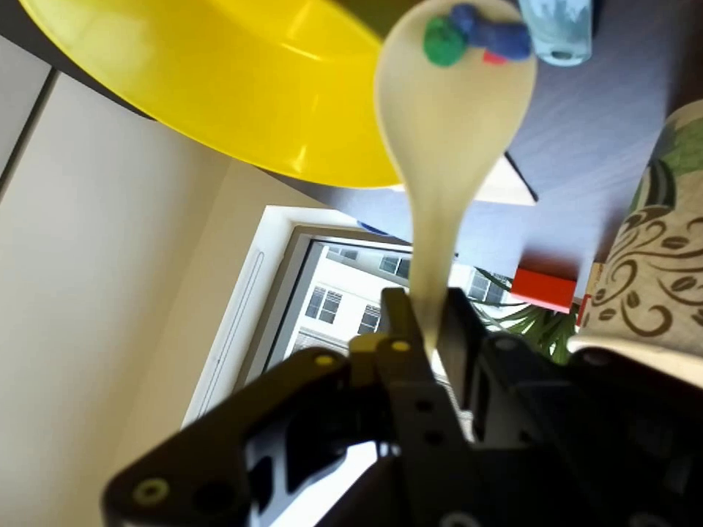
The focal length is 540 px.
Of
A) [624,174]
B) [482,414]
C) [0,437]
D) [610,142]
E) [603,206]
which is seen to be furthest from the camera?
[0,437]

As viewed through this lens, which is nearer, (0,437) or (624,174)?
(624,174)

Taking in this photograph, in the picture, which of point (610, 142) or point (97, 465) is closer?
point (610, 142)

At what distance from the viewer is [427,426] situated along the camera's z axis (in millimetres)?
92

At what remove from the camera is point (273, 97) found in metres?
0.297

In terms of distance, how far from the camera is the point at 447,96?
13.7 cm

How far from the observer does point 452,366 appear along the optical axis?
150 millimetres

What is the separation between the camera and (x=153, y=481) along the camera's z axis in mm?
83

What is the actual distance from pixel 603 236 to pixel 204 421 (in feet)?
1.315

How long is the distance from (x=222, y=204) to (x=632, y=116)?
1658 mm

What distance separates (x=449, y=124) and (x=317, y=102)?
170mm

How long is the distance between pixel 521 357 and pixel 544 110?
199 mm

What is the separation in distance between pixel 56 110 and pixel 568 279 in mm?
1506

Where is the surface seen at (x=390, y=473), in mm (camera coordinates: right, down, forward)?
(6, 35, 88)

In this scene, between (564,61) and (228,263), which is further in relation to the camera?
(228,263)

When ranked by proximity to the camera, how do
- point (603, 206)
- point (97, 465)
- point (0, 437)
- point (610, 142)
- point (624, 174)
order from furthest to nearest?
point (97, 465), point (0, 437), point (603, 206), point (624, 174), point (610, 142)

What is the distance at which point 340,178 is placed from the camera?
0.291 metres

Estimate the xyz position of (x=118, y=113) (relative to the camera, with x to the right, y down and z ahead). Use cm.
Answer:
(-72.7, -46.6, 163.9)

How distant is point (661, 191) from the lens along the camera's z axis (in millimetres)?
230

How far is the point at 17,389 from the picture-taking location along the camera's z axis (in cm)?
147.4

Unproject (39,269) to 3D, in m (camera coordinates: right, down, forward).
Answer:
(-0.896, 0.018, 1.501)

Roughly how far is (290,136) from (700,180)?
0.193 metres

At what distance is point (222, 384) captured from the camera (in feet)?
5.226
